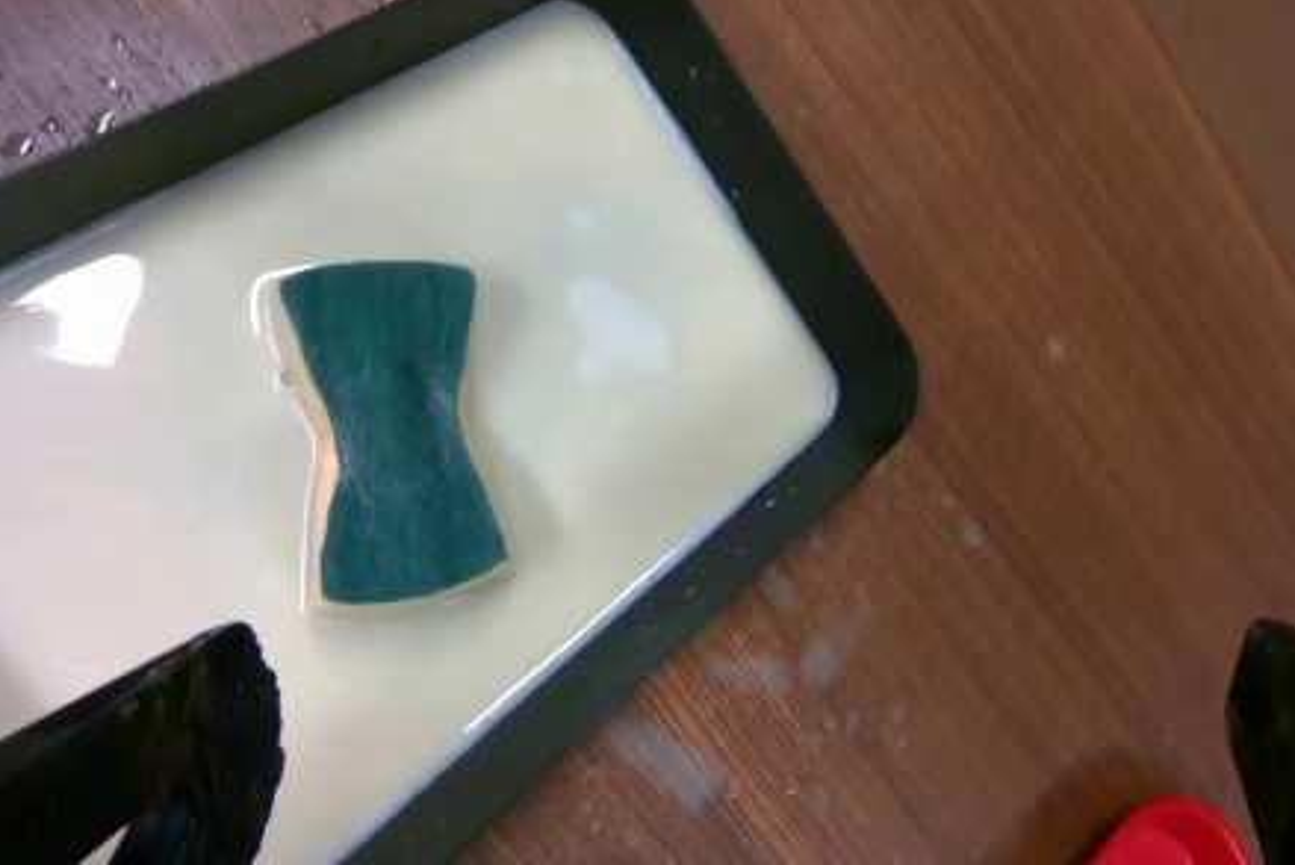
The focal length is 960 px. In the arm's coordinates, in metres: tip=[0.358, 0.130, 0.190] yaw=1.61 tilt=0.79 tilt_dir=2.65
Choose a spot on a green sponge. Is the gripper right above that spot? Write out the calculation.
Green sponge: pixel (402, 429)
Spot straight below the gripper: (446, 590)
Error right in the image ≈ -0.013 m
Error up in the image ≈ 0.041 m
Image right, in the arm's axes = (cos(yaw), sin(yaw)) = (cos(1.61), sin(1.61)) = (-0.039, 0.999)
Image up, in the arm's axes = (-sin(yaw), cos(yaw)) = (-0.999, -0.039)
Move = error right × image right + error up × image up = -0.013 × (-0.039, 0.999) + 0.041 × (-0.999, -0.039) = (-0.040, -0.015) m
New position = tip + move = (0.358, 0.130) + (-0.040, -0.015) = (0.318, 0.115) m
Distance to move = √((-0.040)² + (-0.015)²) = 0.043 m
Lined up (within 0.02 m)? 0.043 ≥ 0.02, so no
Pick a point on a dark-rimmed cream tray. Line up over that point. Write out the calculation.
Dark-rimmed cream tray: pixel (783, 246)
Spot straight below the gripper: (446, 590)
Error right in the image ≈ 0.105 m
Error up in the image ≈ 0.110 m
Image right, in the arm's axes = (cos(yaw), sin(yaw)) = (cos(1.61), sin(1.61)) = (-0.039, 0.999)
Image up, in the arm's axes = (-sin(yaw), cos(yaw)) = (-0.999, -0.039)
Move = error right × image right + error up × image up = 0.105 × (-0.039, 0.999) + 0.110 × (-0.999, -0.039) = (-0.114, 0.101) m
New position = tip + move = (0.358, 0.130) + (-0.114, 0.101) = (0.244, 0.231) m
Distance to move = √((-0.114)² + 0.101²) = 0.152 m
Lined up before the move (within 0.02 m)? 0.152 ≥ 0.02, so no
